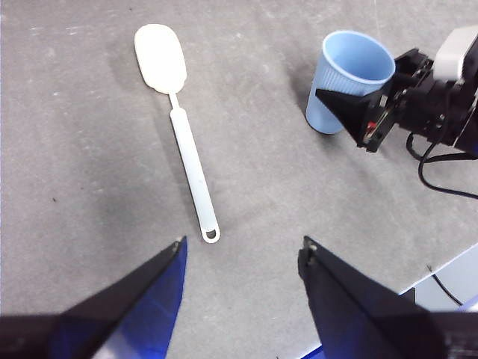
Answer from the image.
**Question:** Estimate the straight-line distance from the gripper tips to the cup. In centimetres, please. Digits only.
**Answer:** 38.2

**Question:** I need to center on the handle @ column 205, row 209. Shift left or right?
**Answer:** left

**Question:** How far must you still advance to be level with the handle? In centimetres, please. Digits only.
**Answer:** 23.2

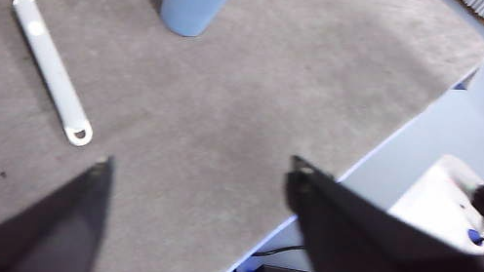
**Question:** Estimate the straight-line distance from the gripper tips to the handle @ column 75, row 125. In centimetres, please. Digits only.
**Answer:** 27.3

